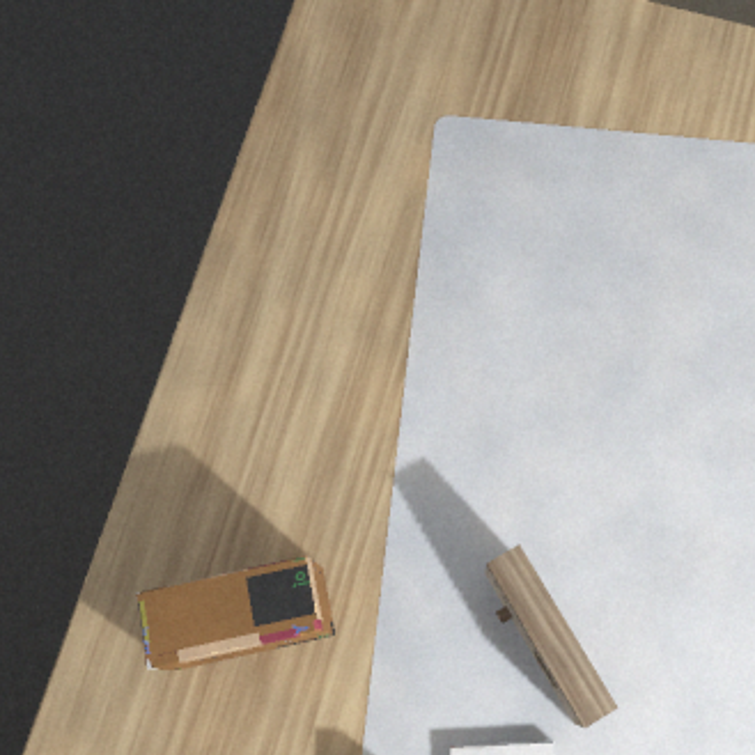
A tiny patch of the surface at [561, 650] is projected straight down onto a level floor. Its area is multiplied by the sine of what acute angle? 90°
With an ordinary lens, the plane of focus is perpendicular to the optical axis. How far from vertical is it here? 73°
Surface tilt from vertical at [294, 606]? 90°
